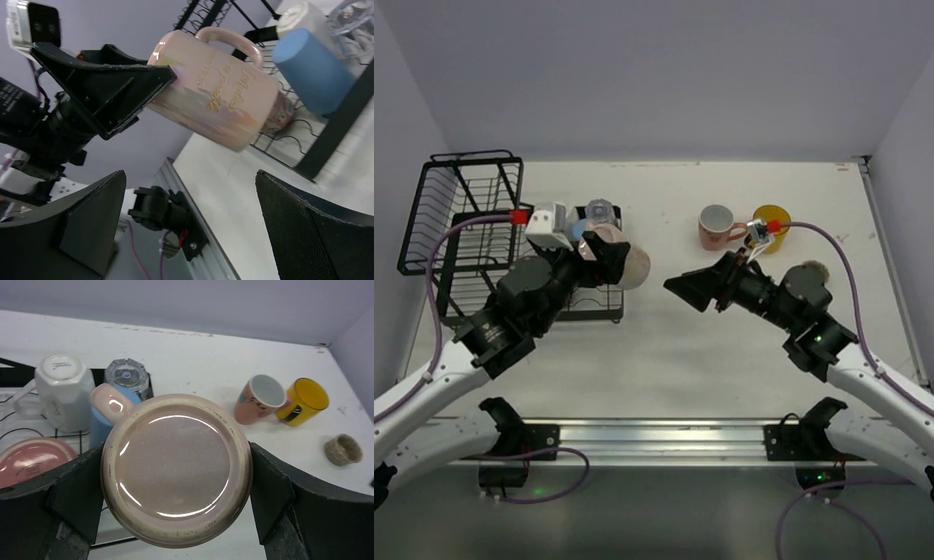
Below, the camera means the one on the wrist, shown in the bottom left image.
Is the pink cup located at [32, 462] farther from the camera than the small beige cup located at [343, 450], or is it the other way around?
the small beige cup
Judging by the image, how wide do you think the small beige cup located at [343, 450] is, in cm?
~8 cm
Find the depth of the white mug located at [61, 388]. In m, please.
~0.29 m
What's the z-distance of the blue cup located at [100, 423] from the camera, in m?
~0.26 m
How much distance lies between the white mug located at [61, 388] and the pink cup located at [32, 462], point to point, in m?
~0.11 m
